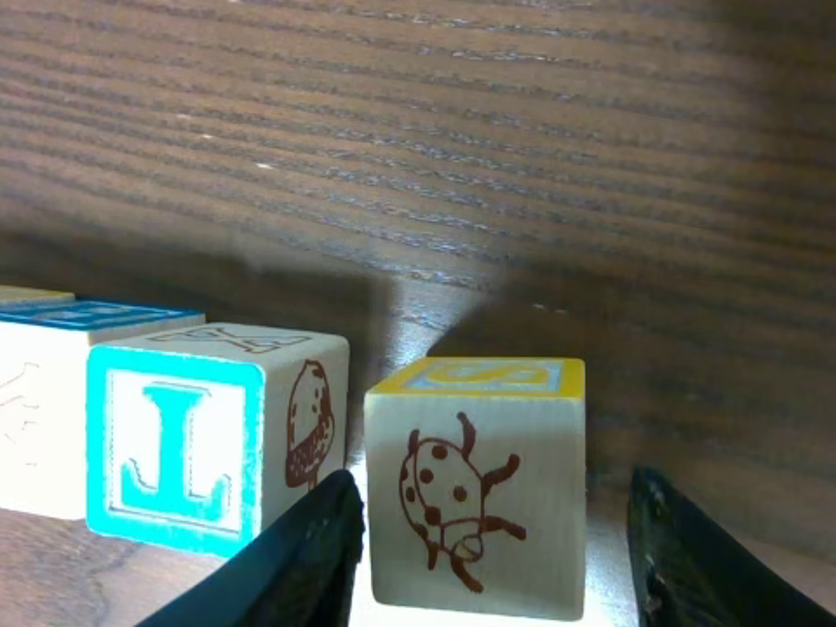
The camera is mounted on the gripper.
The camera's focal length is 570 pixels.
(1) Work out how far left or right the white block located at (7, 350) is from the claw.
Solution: Left by 7.3 cm.
